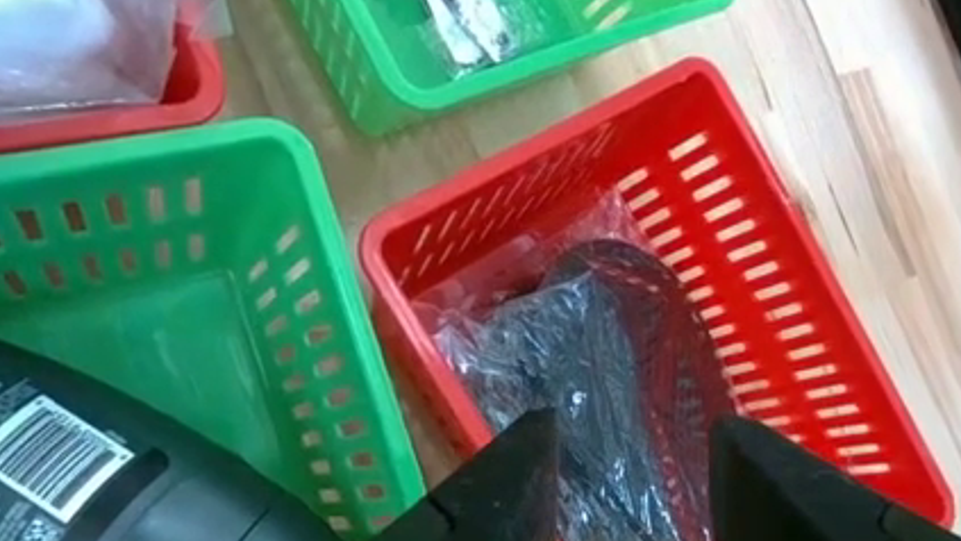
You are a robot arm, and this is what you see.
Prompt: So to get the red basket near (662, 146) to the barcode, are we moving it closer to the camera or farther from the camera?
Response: closer

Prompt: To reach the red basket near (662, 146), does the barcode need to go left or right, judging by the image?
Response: right

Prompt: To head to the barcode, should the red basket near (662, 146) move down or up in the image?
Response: down

